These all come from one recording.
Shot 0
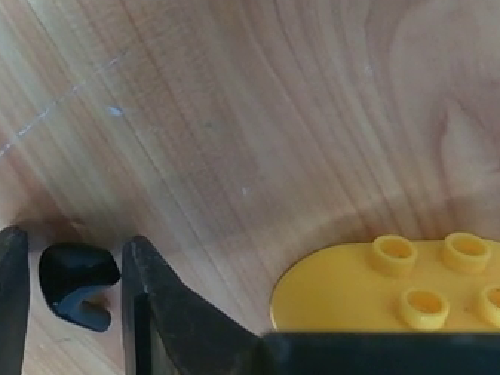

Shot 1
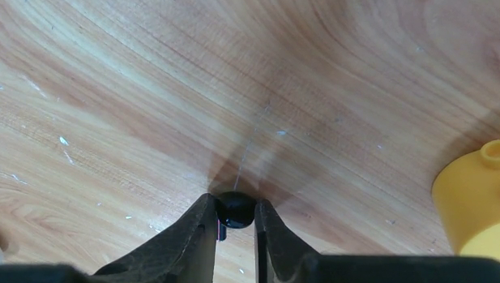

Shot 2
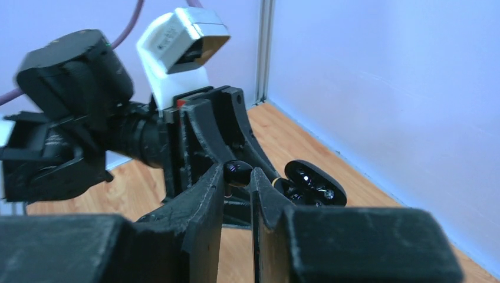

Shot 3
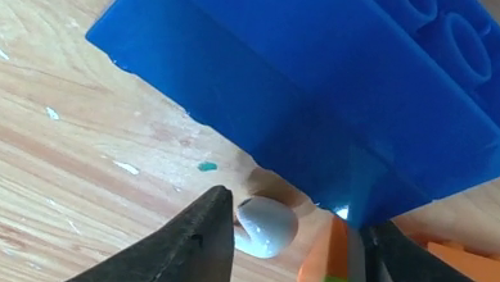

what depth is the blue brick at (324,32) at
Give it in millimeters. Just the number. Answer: 75
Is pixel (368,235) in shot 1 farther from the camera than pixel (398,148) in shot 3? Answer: yes
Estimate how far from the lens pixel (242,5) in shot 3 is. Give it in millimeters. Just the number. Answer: 74
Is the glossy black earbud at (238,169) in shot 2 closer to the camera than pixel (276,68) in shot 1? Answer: no
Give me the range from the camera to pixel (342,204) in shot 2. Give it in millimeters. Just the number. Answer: 189
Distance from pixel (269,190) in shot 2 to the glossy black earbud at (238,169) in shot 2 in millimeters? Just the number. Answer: 34
